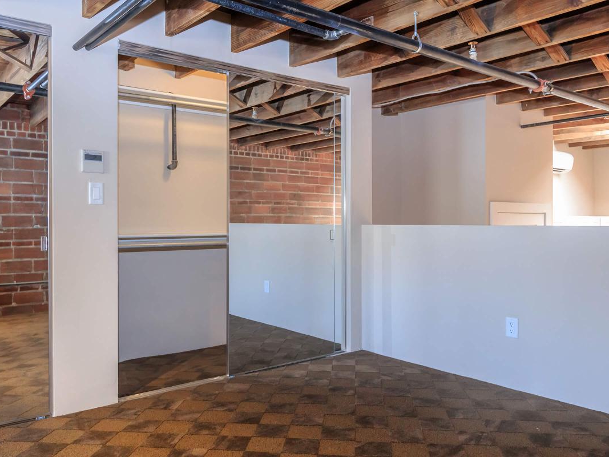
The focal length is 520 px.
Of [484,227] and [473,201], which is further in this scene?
[473,201]

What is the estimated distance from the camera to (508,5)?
127 inches

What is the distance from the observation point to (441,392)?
3.49m

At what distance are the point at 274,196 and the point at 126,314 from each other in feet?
4.79

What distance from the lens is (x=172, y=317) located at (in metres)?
3.55

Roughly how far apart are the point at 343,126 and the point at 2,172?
2.70m

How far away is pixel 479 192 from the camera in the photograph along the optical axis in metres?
5.51

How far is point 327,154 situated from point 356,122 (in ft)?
1.34

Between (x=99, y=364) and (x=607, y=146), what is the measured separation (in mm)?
8283

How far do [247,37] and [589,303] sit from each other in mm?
2775

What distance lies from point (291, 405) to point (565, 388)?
1.75 metres

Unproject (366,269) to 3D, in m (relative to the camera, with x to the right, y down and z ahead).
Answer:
(0.54, 0.36, 4.57)

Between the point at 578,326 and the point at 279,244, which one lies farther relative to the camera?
the point at 279,244

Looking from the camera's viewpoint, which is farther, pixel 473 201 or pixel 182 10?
pixel 473 201

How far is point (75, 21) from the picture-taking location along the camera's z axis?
9.80ft

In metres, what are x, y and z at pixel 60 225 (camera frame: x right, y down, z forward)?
(-1.42, -0.02, 2.98)

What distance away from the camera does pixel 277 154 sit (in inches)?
162

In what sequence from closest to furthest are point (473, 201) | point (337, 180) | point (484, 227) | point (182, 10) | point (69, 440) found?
1. point (69, 440)
2. point (182, 10)
3. point (484, 227)
4. point (337, 180)
5. point (473, 201)

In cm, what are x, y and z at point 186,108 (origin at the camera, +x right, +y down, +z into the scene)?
(-81, -83, 354)

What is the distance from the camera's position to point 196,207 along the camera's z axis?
11.9 feet

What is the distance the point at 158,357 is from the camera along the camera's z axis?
3.53 metres

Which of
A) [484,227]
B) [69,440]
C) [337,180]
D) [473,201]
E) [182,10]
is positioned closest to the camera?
[69,440]

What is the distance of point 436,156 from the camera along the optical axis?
583 centimetres
